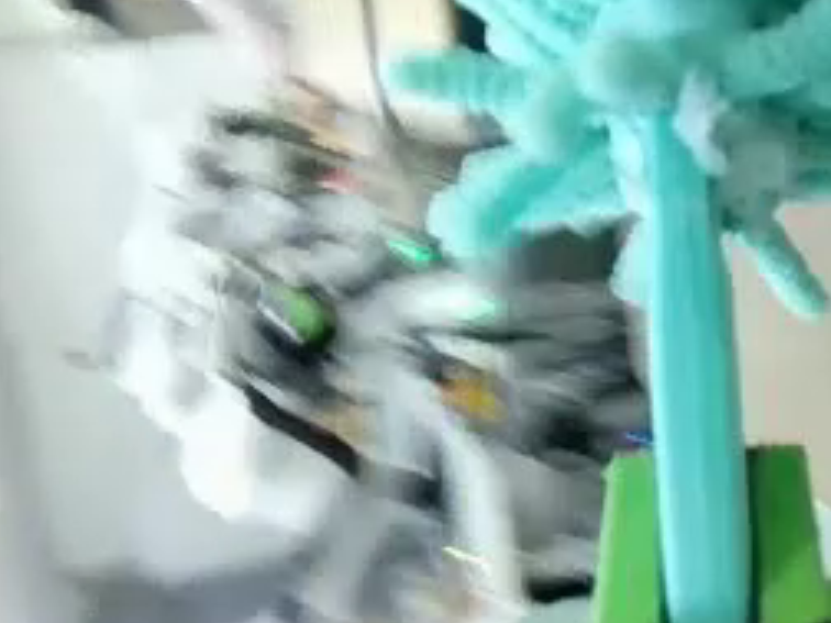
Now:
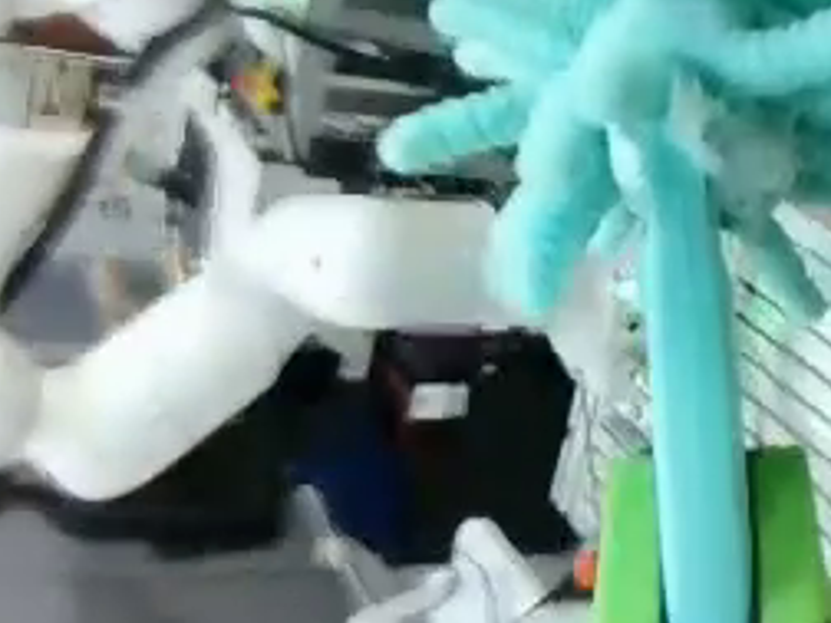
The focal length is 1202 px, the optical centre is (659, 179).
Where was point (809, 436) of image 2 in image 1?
out of view
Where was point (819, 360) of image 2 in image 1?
out of view
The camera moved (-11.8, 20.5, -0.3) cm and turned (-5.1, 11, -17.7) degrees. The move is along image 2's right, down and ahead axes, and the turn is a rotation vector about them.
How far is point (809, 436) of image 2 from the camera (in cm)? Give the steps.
In image 1: out of view, so can't triangulate
Estimated depth ≈ 97.9 cm
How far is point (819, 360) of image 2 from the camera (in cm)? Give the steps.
In image 1: out of view, so can't triangulate
Estimated depth ≈ 96.8 cm
